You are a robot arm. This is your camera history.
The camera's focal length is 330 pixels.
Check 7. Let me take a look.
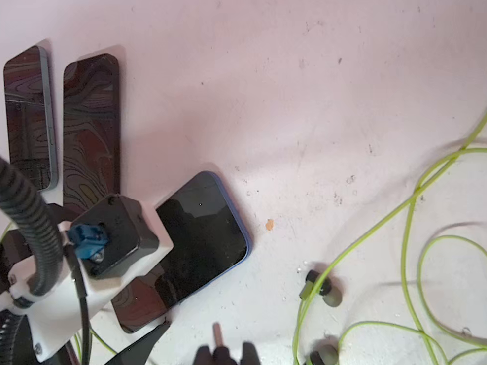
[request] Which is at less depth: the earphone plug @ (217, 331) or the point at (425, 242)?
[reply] The point at (425, 242) is closer to the camera.
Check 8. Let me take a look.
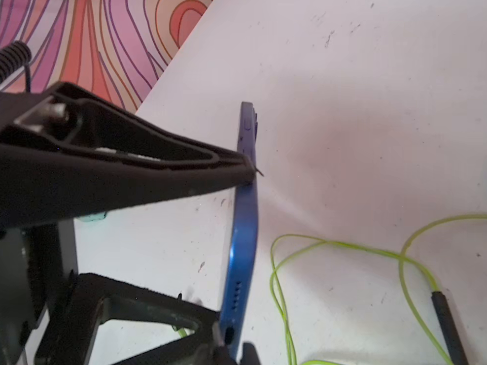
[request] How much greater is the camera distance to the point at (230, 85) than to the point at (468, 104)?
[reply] Around 19.2 cm, I think.
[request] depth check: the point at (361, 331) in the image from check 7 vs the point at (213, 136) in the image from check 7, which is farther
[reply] Looks like the point at (213, 136) in the image from check 7.
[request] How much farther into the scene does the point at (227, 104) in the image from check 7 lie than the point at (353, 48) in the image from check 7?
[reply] 3.9 cm.
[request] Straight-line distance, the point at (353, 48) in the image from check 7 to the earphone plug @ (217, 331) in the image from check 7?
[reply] Around 20.5 cm.
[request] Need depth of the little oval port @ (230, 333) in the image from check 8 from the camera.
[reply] That's 11.0 cm.
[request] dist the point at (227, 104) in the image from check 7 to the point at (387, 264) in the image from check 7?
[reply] 15.6 cm or so.
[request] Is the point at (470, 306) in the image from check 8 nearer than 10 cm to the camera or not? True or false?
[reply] false
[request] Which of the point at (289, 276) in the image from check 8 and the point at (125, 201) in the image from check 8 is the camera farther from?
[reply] The point at (289, 276) in the image from check 8, by depth.
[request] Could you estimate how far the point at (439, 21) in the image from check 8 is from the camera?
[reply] Close to 29.3 cm.
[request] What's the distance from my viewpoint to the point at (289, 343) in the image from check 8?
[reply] Maybe 23.7 cm.
